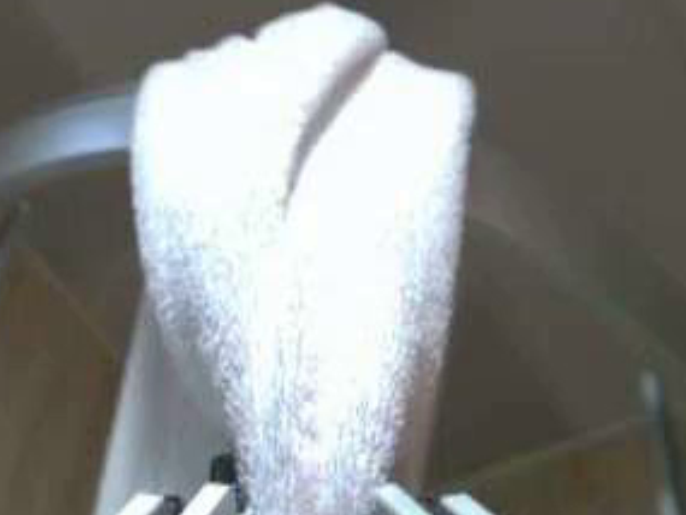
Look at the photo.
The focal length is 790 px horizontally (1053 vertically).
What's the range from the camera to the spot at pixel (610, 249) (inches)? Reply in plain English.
The depth at the spot at pixel (610, 249) is 22.9 inches.

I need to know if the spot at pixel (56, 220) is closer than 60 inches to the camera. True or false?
True.

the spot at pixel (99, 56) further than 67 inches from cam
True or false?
False.

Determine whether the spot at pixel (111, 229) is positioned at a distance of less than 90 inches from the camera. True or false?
True.

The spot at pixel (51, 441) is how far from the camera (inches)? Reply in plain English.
Looking through the camera, the spot at pixel (51, 441) is about 43.7 inches away.

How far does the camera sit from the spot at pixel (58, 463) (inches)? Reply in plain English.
The image puts the spot at pixel (58, 463) at a depth of 43.8 inches.

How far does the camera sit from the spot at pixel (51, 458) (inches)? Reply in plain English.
The image puts the spot at pixel (51, 458) at a depth of 43.5 inches.

